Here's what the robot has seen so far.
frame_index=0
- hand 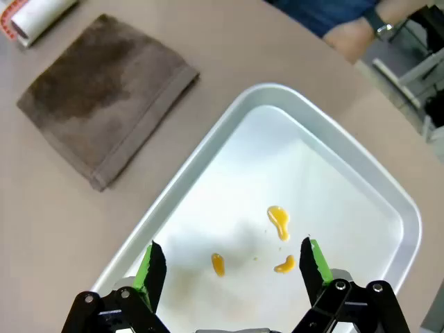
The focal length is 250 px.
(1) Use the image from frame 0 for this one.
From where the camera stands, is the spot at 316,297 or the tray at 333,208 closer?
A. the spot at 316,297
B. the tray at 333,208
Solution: A
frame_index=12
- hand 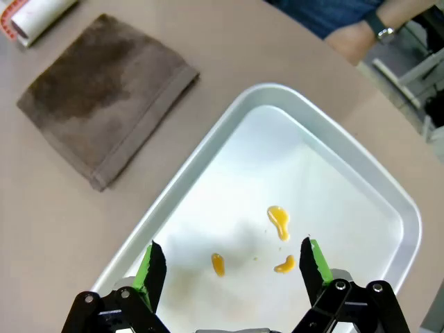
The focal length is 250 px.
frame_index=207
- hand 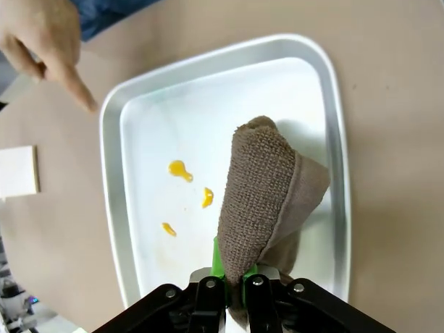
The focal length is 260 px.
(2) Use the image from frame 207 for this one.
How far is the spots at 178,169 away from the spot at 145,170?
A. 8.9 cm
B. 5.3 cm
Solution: B
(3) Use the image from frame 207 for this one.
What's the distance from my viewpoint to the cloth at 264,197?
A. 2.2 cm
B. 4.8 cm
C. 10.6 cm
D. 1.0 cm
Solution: C
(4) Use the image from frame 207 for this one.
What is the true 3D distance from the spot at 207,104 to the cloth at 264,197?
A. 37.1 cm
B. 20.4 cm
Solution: B
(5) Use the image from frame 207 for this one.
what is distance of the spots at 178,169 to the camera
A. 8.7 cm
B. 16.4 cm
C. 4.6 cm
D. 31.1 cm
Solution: D
